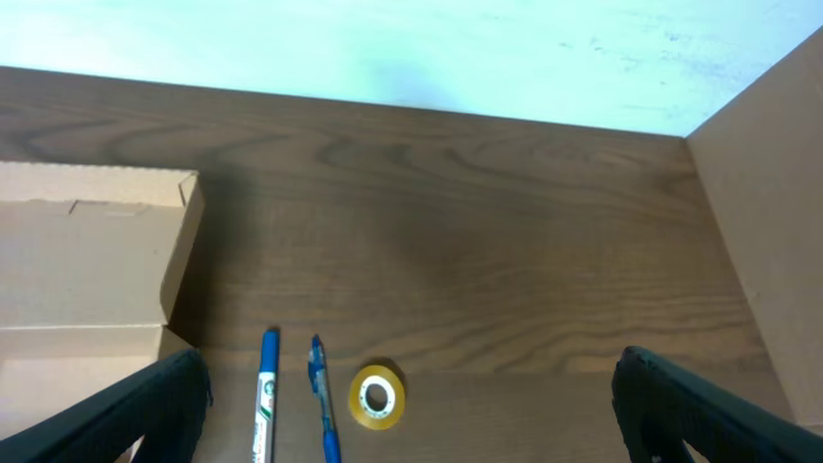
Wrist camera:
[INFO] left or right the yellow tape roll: Left
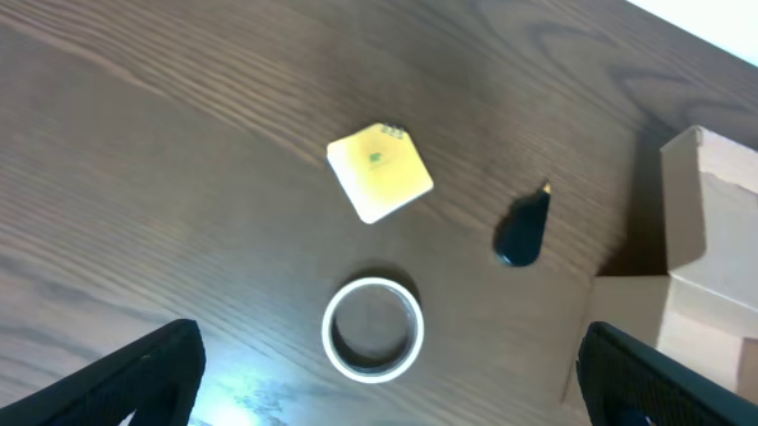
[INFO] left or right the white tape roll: Left
